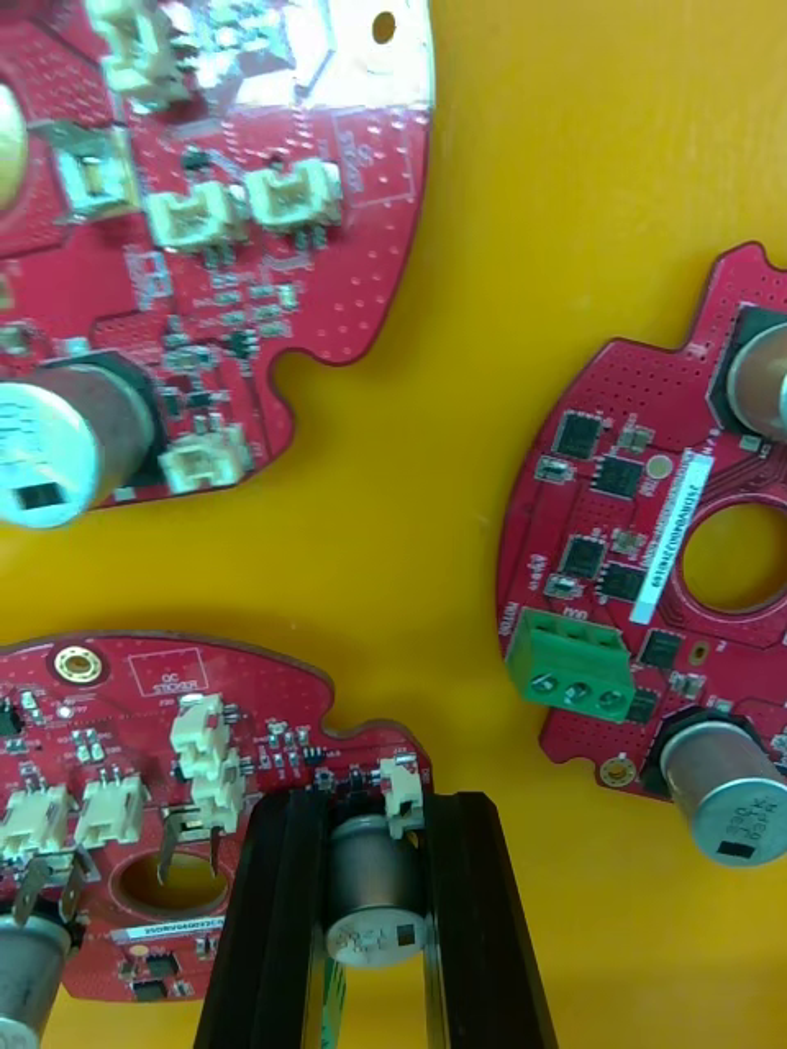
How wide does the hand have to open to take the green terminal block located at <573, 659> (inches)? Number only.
0.7

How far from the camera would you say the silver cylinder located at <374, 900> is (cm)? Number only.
8.7

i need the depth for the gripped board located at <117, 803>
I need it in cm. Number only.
9.6

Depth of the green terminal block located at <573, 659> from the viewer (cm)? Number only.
9.3

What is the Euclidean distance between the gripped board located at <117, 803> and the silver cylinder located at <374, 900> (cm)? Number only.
4.1

